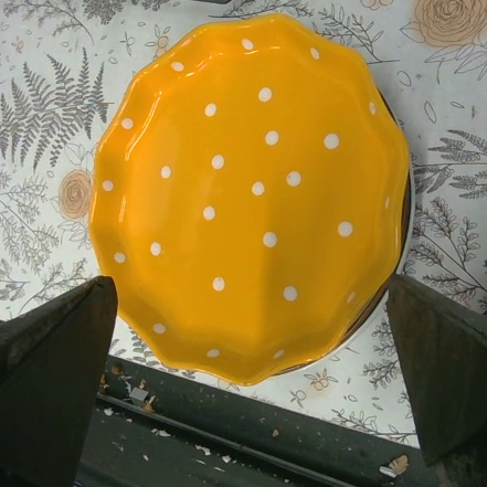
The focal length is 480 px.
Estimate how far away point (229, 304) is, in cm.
26.6
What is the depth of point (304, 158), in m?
0.250
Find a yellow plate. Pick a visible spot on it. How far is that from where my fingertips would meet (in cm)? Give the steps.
Where the fingertips would meet: at (250, 286), depth ≈ 14.9 cm
Yellow plate: at (250, 180), depth ≈ 26.5 cm
Ahead = object depth - fingertip depth = 26.5 - 14.9 = 11.6 cm
Right of the fingertips ≈ -0.1 cm
Down from the fingertips ≈ -4.4 cm
Total distance = √(ahead² + right² + down²) = √(11.6² + (-0.1)² + (-4.4)²) = 12.4 cm
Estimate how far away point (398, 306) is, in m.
0.138
